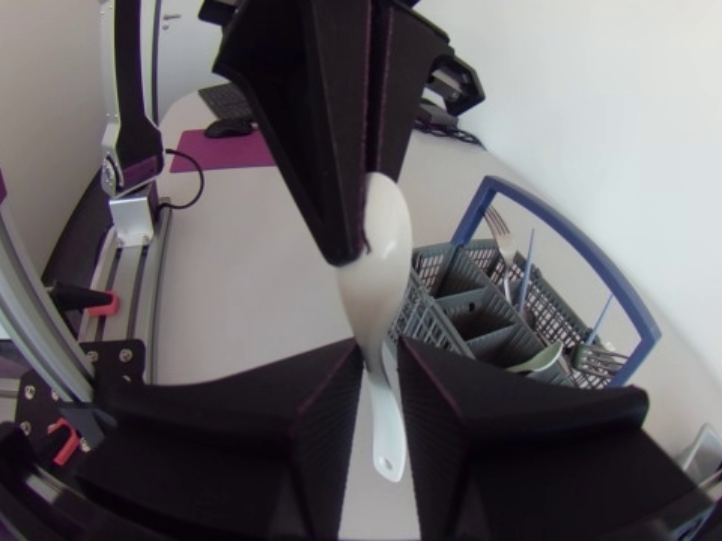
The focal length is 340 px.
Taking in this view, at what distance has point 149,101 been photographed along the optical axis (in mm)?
2161

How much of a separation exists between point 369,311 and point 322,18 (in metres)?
0.07

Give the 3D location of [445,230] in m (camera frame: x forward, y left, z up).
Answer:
(0.600, -0.152, 0.071)

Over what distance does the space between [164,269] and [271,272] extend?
0.500 ft

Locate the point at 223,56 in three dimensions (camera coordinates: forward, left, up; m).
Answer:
(0.091, 0.047, 0.070)

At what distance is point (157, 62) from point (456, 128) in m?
2.42

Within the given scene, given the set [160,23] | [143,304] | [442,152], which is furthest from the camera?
[160,23]

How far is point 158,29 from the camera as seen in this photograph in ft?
5.80

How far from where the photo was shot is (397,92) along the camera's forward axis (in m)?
0.09

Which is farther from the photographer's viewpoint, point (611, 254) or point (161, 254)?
point (611, 254)

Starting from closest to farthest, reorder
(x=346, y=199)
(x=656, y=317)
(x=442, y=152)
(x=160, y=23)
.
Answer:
1. (x=346, y=199)
2. (x=656, y=317)
3. (x=442, y=152)
4. (x=160, y=23)

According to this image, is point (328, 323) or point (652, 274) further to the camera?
point (652, 274)

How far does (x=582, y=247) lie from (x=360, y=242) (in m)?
0.21

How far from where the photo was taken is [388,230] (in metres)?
0.08

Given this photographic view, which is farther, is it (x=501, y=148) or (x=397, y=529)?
(x=501, y=148)

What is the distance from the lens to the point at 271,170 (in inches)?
26.15

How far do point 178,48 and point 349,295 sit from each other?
2.90 m

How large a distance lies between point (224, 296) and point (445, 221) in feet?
1.37

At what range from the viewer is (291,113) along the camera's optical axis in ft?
0.31

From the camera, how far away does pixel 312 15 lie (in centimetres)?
6.6

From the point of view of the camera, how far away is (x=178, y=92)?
2.21m

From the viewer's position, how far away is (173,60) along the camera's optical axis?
2010mm

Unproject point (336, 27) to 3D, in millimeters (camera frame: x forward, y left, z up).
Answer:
(70, 7, 60)
